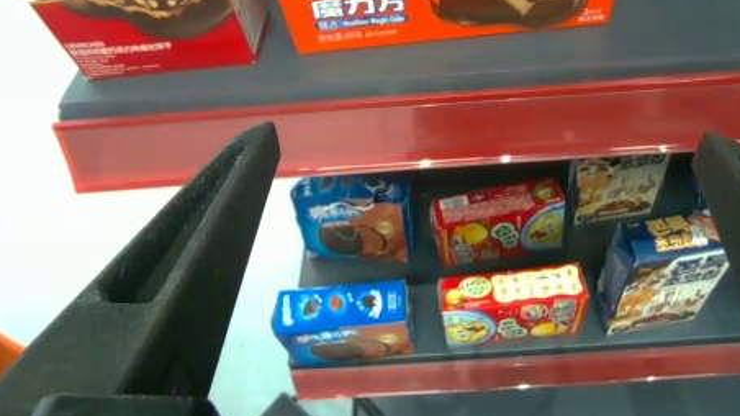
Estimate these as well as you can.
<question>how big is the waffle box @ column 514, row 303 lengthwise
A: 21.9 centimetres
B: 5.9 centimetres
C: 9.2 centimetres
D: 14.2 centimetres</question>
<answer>D</answer>
